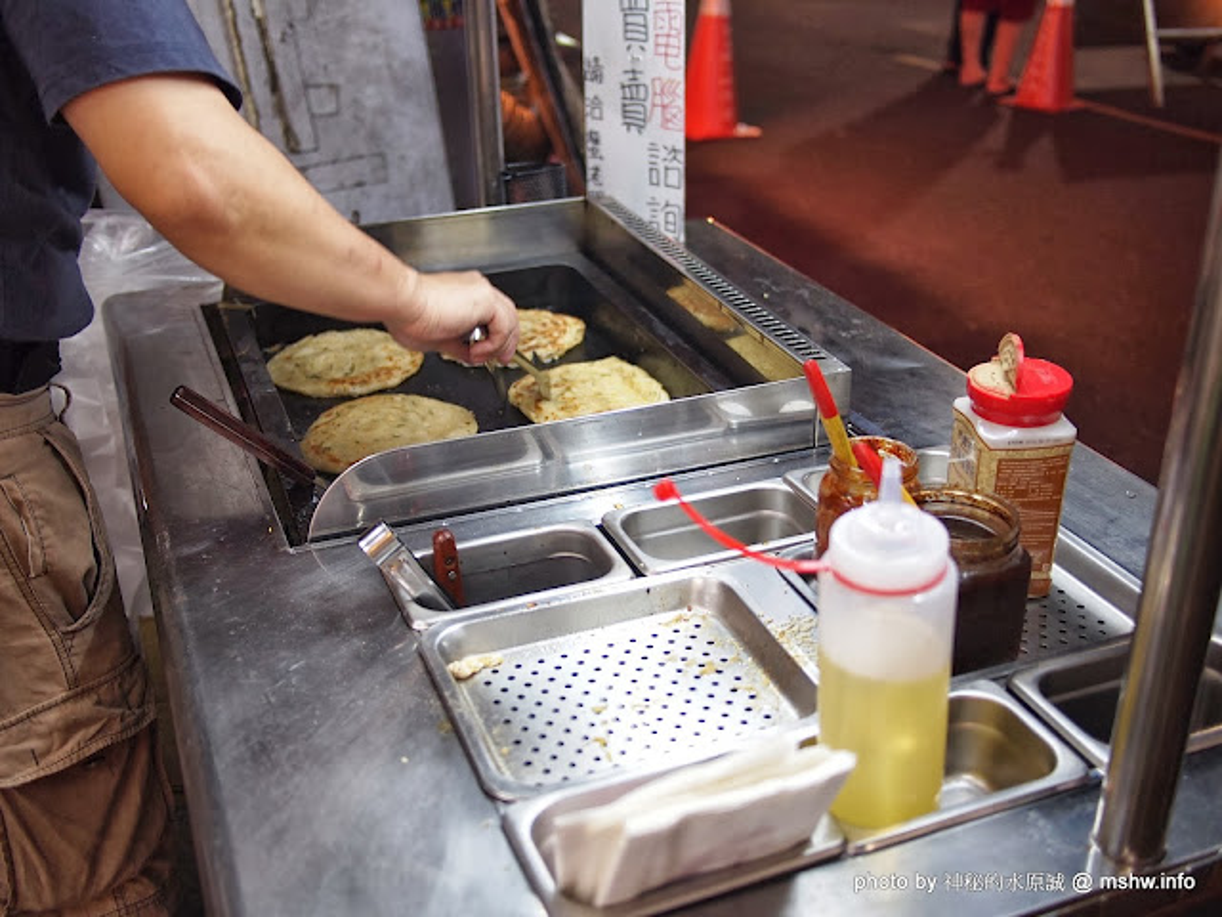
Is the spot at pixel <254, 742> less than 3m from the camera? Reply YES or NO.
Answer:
YES
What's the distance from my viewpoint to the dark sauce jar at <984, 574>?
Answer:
Roughly 1.15m
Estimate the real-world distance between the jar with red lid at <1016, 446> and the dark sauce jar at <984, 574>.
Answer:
Roughly 0.11m
